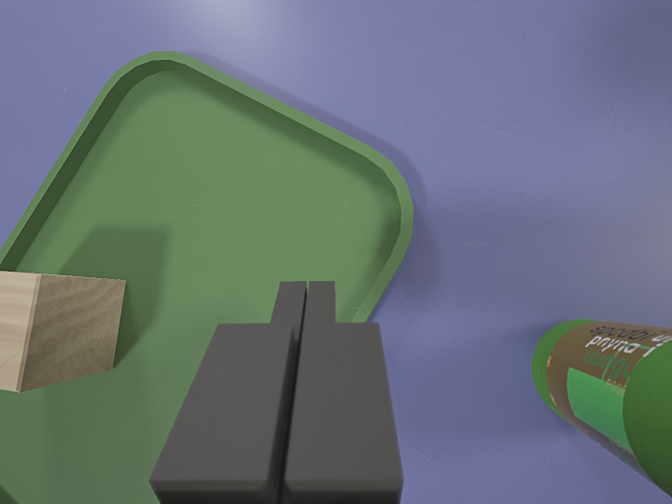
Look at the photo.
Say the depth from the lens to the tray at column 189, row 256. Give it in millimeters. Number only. 177
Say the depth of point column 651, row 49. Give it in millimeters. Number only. 153
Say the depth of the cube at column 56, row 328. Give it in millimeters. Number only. 145
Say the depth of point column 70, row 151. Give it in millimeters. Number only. 189
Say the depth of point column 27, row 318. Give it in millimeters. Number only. 135
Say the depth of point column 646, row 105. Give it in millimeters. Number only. 151
